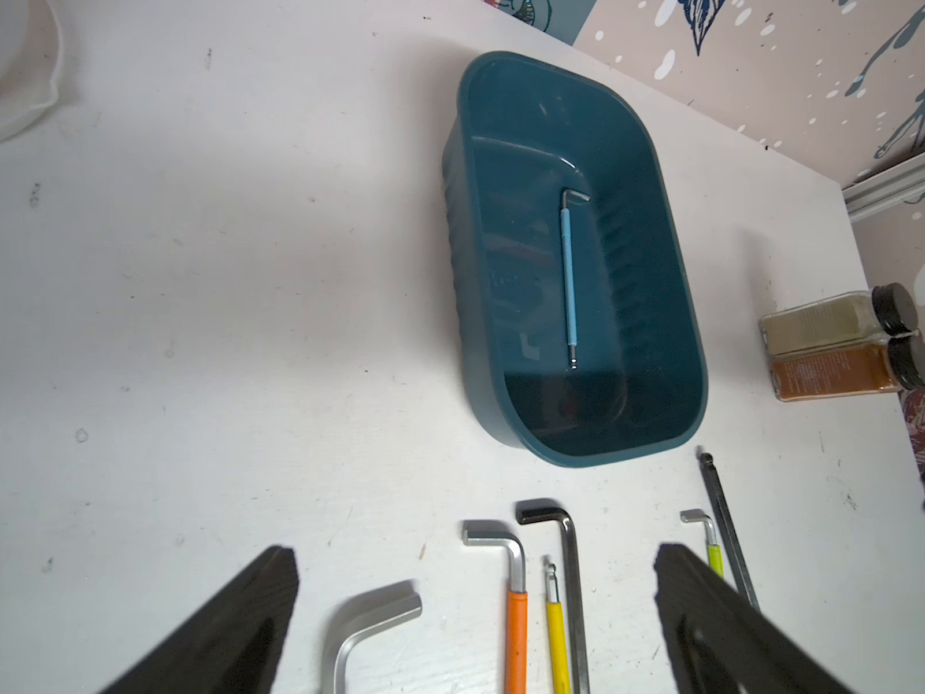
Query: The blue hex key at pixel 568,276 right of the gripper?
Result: yes
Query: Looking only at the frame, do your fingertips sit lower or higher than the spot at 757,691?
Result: In the frame, the fingertips appear higher than the spot at 757,691.
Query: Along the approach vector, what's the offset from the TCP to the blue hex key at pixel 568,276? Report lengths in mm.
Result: 236 millimetres along the approach axis.
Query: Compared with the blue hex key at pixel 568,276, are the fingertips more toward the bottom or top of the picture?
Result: The fingertips are nearer the bottom of the picture than the blue hex key at pixel 568,276.
